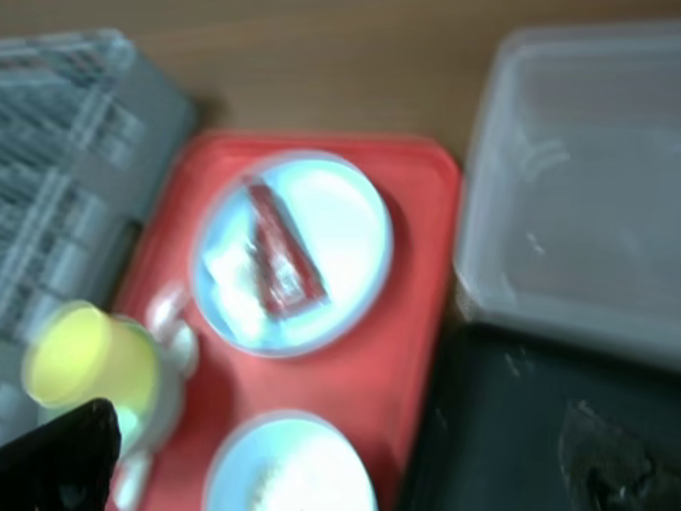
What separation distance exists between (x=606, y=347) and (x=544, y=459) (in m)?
0.082

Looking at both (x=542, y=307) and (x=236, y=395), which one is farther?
(x=236, y=395)

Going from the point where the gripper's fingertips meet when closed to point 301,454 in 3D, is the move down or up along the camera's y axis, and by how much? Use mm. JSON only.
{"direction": "down", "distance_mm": 106}

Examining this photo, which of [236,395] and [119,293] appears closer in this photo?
[236,395]

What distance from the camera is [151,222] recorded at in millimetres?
487

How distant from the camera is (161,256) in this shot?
0.467m

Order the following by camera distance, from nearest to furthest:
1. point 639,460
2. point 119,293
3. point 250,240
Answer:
point 639,460 → point 250,240 → point 119,293

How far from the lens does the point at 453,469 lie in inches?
12.20

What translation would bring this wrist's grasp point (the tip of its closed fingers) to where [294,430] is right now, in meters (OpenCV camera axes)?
(-0.031, 0.086, 0.221)

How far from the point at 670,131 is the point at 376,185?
0.738ft

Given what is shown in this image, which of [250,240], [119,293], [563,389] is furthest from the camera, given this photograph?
[119,293]

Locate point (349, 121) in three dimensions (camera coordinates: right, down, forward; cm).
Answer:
(0.9, -13.2, 45.4)

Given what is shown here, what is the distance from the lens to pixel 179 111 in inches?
20.36

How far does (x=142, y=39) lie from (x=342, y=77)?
1.093ft

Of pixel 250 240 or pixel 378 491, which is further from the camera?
pixel 250 240

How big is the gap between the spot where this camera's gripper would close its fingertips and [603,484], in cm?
4.9

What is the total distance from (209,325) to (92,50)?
1.081 feet

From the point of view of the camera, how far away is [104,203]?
0.452m

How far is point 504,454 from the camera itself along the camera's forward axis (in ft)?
0.991

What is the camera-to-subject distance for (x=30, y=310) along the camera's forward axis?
40.4 centimetres

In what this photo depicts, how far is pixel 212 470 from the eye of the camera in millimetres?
366

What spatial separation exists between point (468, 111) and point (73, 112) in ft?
1.461

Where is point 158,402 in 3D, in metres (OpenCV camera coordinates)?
(-0.137, 0.111, 0.345)

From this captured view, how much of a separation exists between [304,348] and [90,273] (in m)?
0.242

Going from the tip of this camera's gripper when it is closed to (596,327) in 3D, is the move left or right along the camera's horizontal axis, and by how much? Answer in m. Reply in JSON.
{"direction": "right", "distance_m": 0.132}

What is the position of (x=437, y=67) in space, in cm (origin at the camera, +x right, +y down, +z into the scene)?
(9.4, -18.1, 44.2)

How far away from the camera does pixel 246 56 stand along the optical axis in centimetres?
54.2
